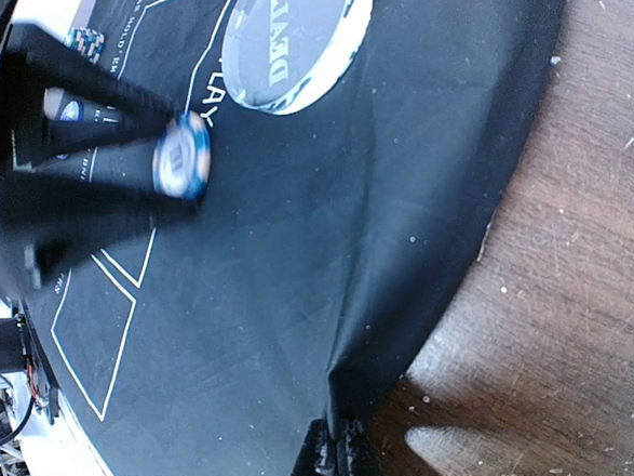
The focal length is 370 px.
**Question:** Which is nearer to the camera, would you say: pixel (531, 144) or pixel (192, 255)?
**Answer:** Pixel (531, 144) is nearer the lens.

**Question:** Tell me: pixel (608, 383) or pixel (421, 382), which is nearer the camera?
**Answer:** The nearer one is pixel (608, 383).

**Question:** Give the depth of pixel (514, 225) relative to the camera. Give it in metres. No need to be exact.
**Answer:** Close to 0.07 m.

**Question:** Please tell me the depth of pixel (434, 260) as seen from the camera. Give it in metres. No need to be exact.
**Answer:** Somewhere near 0.08 m.

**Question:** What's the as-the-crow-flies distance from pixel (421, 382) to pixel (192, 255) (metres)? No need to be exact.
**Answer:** They're about 0.09 m apart.

